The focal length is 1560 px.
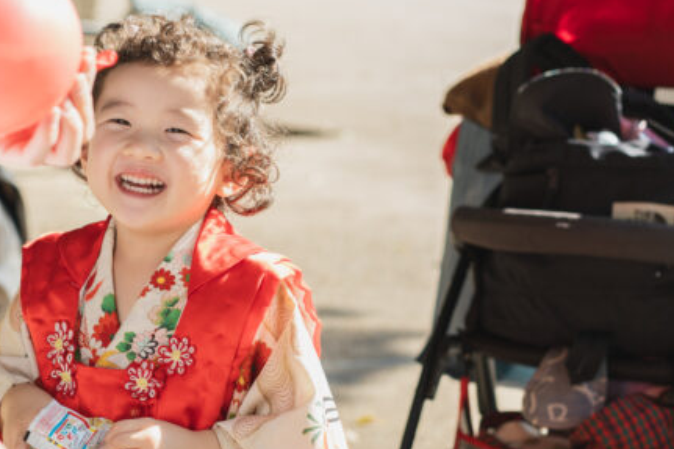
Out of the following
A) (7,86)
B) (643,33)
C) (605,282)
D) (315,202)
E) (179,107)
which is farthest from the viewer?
(315,202)

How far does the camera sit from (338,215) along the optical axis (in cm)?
739

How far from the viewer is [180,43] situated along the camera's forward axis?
2.61m

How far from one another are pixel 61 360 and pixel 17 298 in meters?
0.16

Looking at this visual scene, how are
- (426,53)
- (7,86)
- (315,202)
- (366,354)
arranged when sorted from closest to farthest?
(7,86)
(366,354)
(315,202)
(426,53)

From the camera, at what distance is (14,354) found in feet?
8.92

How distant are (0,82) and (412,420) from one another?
1.79 m

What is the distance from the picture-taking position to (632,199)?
132 inches

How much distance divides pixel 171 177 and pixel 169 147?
0.16 feet

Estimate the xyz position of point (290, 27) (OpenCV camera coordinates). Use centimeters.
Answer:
(-37, -155, 1226)

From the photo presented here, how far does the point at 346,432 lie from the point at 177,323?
2382mm

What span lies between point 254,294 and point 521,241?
821mm

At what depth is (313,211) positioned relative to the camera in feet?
24.3

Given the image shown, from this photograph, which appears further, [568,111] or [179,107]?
[568,111]

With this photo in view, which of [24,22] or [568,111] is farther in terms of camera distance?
[568,111]

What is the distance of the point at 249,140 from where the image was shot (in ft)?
8.90

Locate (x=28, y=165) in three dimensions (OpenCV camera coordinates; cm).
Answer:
(-37, -7, 185)

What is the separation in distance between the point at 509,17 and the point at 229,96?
10.8 m

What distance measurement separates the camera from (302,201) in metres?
7.57

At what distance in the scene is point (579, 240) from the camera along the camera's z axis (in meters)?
3.16

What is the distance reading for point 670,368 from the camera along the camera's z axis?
3.29 metres

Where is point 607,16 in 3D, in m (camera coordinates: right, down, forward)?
(0.66, -0.51, 3.92)
